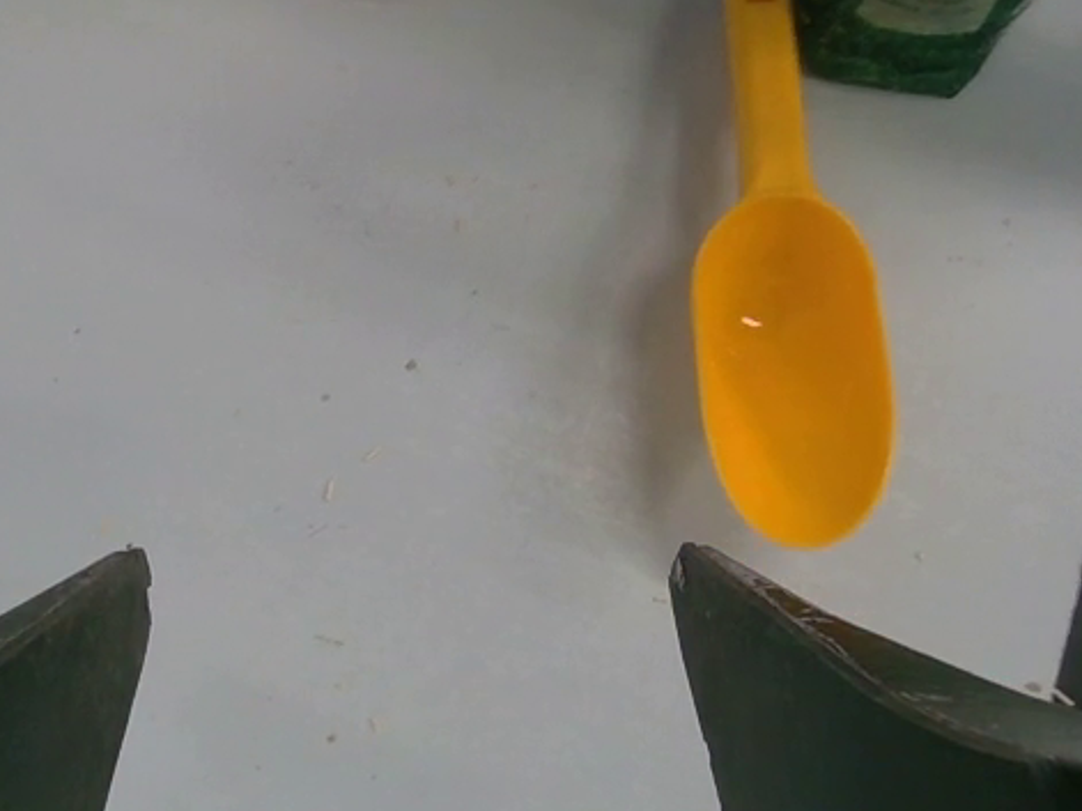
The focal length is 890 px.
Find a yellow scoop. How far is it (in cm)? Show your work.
Location: (789, 318)
Endpoints: (694, 268), (866, 251)
Size in pixels = √((866 - 694)² + (268 - 251)²) = 173 px
True size ≈ 5.6 cm
Depth = focal length × true size / size in pixels = 890 × 5.6 / 173 = 28.8 cm
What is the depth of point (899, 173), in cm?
35.1
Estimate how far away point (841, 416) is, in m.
0.288
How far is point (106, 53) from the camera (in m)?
0.375
